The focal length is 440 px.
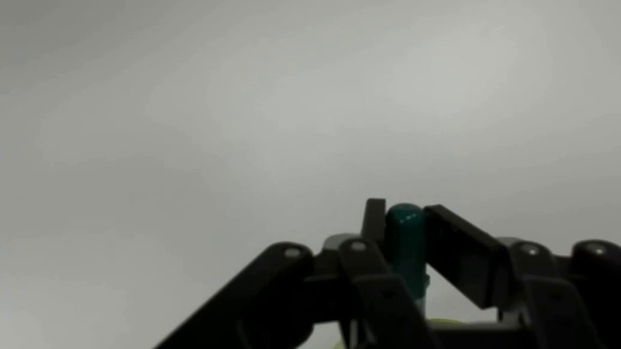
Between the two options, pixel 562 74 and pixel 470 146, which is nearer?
pixel 470 146

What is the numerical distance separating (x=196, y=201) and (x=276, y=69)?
0.370ft

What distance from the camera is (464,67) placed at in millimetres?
340

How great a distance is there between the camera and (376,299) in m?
0.096

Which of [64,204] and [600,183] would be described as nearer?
[64,204]

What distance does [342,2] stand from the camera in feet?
1.141

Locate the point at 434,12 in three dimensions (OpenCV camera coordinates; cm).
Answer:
(10.1, -13.1, 35.3)

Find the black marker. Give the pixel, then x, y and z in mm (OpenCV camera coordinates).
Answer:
[407, 241], at (34, 24, 152)

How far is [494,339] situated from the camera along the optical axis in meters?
0.091

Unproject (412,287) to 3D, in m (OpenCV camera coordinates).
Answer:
(0.037, 0.040, 0.155)

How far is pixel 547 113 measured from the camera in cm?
33.4

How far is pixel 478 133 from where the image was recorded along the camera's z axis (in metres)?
0.323

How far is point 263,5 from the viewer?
13.37 inches

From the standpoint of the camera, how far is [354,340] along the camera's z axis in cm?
10.3

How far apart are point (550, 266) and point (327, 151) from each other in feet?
0.674

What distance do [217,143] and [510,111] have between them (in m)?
0.221

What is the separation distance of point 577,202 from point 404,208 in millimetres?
224

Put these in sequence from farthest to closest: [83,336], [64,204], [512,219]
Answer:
1. [512,219]
2. [64,204]
3. [83,336]
